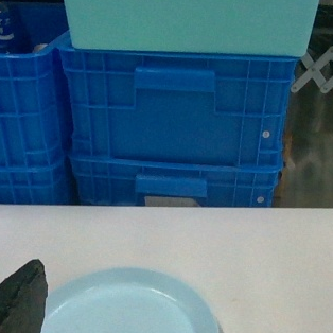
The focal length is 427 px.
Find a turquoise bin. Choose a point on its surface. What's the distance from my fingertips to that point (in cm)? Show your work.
Where the fingertips would meet: pixel (221, 277), depth ~ 10.1 cm
Turquoise bin: pixel (192, 3), depth ~ 50.1 cm
Ahead = object depth - fingertip depth = 50.1 - 10.1 = 40.0 cm
Right of the fingertips ~ 0.1 cm
Down from the fingertips ~ -23.3 cm
Total distance = sqrt(ahead**2 + right**2 + down**2) = sqrt(40.0**2 + 0.1**2 + (-23.3)**2) = 46.3 cm
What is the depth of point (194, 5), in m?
0.502
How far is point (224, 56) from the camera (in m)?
0.531
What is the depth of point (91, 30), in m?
0.518
